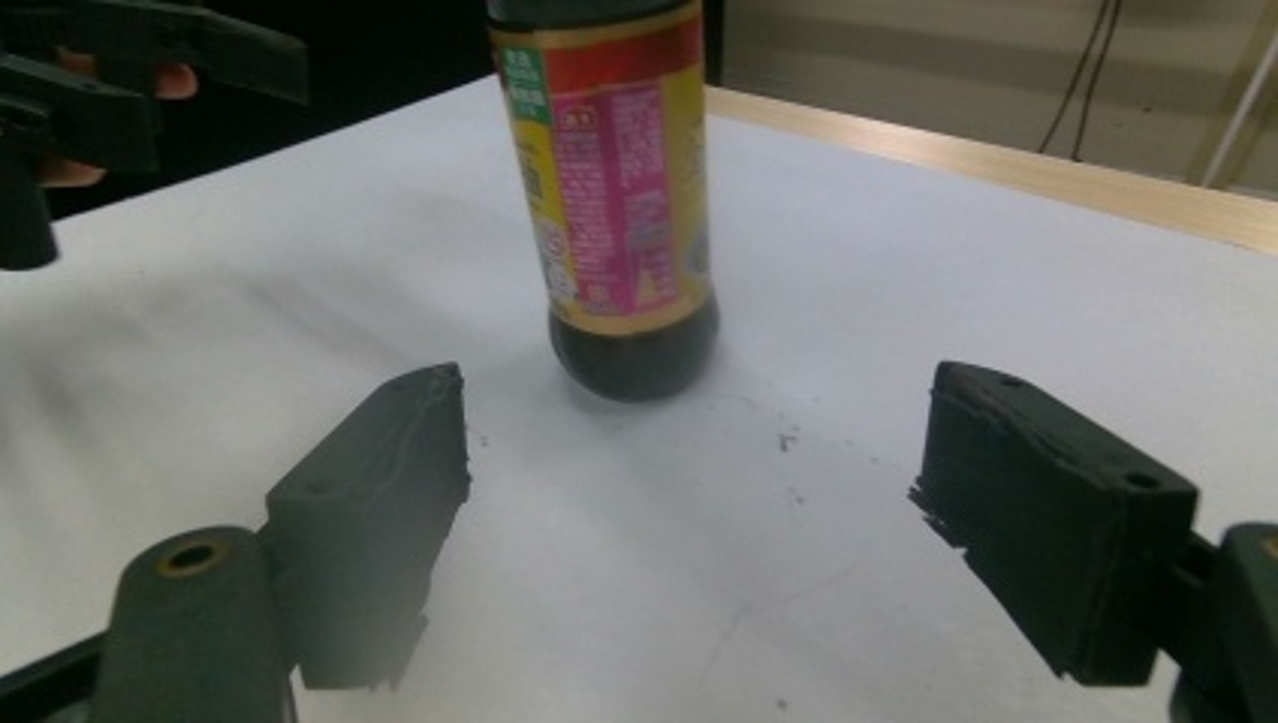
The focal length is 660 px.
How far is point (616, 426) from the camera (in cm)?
23.9
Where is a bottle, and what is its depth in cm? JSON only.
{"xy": [601, 67], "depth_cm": 16.8}
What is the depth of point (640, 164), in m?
0.19
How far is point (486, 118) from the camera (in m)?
0.51
